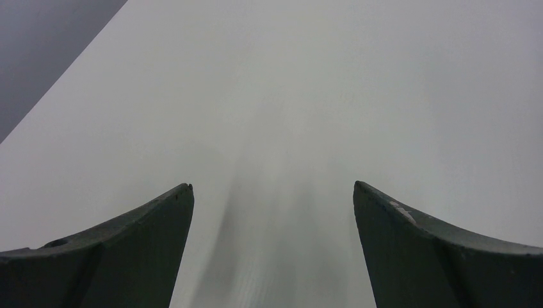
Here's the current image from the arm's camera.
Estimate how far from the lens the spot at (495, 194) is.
21.6 cm
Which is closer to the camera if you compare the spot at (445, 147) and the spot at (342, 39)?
the spot at (445, 147)
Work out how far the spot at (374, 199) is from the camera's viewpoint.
11.8 cm
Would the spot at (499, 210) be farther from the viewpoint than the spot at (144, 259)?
yes
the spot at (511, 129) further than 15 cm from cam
yes
